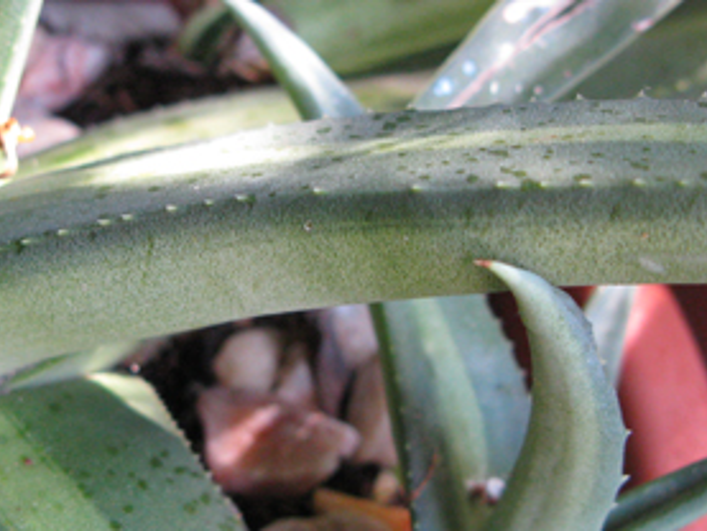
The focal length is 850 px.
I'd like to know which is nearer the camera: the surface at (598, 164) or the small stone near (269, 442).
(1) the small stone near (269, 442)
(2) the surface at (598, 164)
(2)
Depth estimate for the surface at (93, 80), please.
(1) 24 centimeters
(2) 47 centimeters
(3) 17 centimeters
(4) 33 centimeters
(1)
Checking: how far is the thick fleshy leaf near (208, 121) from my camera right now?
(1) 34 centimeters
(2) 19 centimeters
(2)
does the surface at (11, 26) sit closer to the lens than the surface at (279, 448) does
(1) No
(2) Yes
(2)
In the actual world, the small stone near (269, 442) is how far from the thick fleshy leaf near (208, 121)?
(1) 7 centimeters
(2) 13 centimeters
(1)
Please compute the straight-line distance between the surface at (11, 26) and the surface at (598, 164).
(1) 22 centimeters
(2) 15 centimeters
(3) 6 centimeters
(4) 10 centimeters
(4)
